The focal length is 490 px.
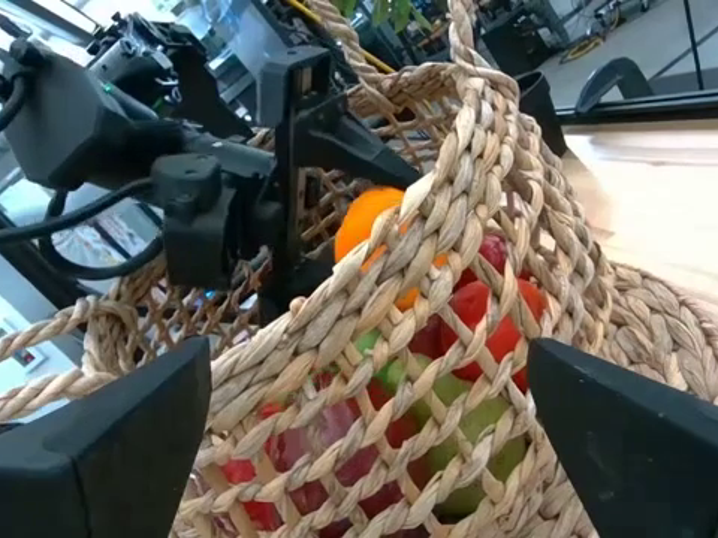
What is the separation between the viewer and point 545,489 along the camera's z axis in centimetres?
20.4

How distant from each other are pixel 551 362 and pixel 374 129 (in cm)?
29.6

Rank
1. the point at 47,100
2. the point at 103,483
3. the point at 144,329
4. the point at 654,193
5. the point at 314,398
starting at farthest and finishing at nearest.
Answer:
the point at 654,193
the point at 144,329
the point at 47,100
the point at 314,398
the point at 103,483

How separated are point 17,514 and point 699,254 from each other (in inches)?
15.62

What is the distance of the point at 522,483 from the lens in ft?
0.645

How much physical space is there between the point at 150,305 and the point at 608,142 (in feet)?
1.694

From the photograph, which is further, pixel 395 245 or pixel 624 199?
pixel 624 199

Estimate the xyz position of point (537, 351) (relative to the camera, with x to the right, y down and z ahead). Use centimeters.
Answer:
(3.8, 1.8, 10.5)

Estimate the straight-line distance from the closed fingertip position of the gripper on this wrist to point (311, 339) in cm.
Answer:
4.8

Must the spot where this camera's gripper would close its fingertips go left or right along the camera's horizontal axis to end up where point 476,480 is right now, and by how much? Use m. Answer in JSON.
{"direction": "right", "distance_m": 0.042}

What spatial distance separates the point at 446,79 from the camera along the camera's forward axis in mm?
290

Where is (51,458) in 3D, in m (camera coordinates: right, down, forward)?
(-0.036, 0.022, 0.054)

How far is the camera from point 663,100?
0.531m

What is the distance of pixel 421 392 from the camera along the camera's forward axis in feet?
0.561

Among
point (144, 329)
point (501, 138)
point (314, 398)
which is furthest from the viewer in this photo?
point (144, 329)

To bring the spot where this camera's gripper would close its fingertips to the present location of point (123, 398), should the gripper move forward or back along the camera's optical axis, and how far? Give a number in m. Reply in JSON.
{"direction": "back", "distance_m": 0.039}

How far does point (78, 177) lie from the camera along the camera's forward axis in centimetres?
25.2

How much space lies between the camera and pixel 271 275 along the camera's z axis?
317mm

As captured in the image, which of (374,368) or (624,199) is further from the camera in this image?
(624,199)

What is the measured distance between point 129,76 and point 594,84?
1.892 ft

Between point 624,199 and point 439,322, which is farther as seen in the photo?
point 624,199

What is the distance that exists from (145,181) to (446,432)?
196 mm

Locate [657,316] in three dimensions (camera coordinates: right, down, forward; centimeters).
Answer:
(18.5, 2.9, 31.0)

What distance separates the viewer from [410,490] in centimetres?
17.9

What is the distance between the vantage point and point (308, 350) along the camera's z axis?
15.5cm

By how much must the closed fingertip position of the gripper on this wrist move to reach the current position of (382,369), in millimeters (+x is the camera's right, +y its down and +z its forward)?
(4, 17, 61)

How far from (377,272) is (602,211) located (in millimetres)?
371
